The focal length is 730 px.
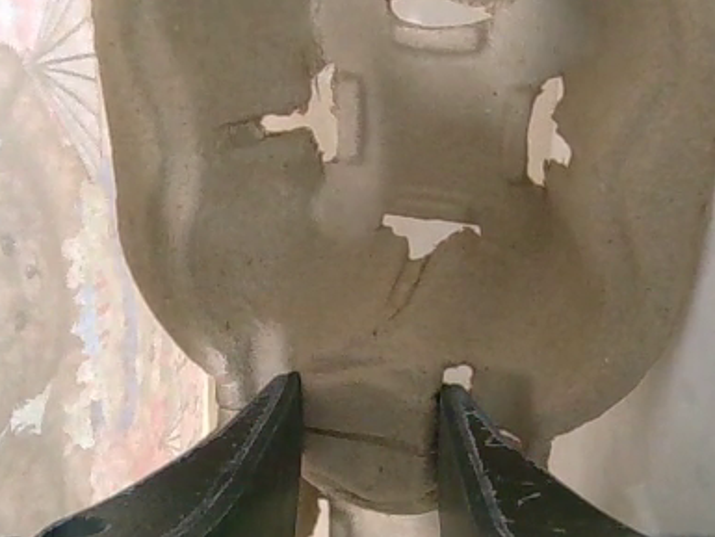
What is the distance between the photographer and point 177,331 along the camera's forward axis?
0.146 m

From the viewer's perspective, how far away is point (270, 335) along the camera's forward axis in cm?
15.0

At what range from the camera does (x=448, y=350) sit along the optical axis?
13.8cm

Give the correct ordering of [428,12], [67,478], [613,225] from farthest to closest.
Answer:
1. [67,478]
2. [428,12]
3. [613,225]

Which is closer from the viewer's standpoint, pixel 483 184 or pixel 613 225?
pixel 613 225

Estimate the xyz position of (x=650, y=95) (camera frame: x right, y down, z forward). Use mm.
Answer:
(47, -28, 115)

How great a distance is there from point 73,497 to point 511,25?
197 mm

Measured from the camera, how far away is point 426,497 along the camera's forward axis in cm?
14.5

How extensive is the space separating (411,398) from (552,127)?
2.34 inches

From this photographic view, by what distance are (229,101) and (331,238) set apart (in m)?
0.035

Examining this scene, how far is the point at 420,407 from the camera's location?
0.136 meters

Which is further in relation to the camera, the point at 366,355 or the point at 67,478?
the point at 67,478

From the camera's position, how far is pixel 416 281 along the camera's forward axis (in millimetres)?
151

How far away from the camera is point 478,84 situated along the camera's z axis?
0.146m

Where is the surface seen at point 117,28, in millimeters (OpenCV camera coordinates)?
(-41, -41, 130)

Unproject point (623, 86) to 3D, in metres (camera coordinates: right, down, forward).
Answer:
(0.044, -0.030, 0.120)

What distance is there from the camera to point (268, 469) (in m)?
0.096

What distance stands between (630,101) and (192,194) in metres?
0.081

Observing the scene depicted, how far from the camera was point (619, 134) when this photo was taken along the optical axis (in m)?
0.118

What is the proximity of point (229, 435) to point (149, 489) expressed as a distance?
0.80 inches

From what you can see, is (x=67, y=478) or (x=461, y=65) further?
(x=67, y=478)

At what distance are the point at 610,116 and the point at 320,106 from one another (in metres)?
0.060

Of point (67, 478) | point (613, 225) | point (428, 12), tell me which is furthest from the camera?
point (67, 478)
